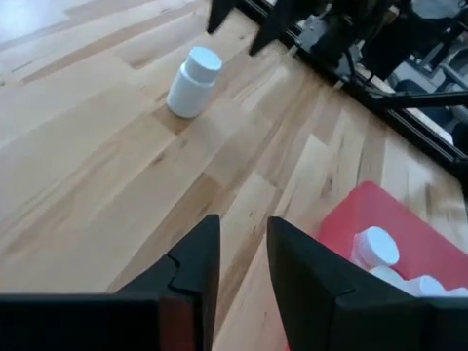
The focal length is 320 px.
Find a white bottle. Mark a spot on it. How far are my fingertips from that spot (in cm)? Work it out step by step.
Where the fingertips would meet: pixel (247, 233), depth ≈ 11.0 cm
White bottle: pixel (200, 68), depth ≈ 31.0 cm
Ahead = object depth − fingertip depth = 31.0 − 11.0 = 20.0 cm
Right of the fingertips ≈ -2.8 cm
Down from the fingertips ≈ -12.7 cm
Distance = √(ahead² + right² + down²) = √(20.0² + (-2.8)² + (-12.7)²) = 23.9 cm
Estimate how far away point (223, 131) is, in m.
0.379
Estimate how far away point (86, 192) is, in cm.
25.8
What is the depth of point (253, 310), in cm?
26.6
